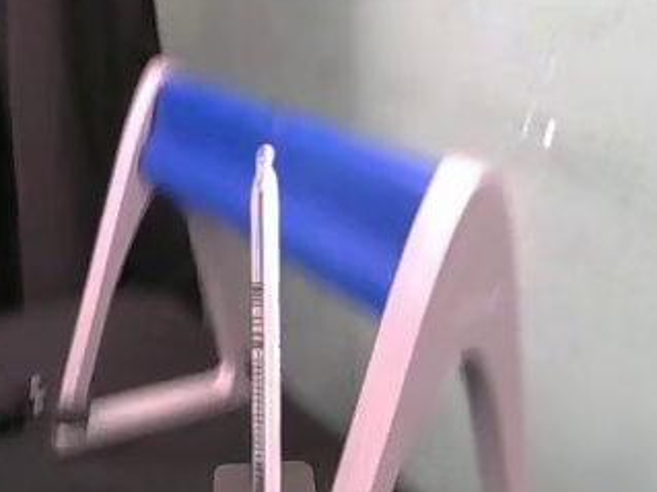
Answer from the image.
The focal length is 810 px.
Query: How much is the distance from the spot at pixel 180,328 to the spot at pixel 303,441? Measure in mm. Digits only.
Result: 209
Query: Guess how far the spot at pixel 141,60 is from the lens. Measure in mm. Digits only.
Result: 1047
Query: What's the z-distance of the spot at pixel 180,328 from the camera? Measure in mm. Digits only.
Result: 778
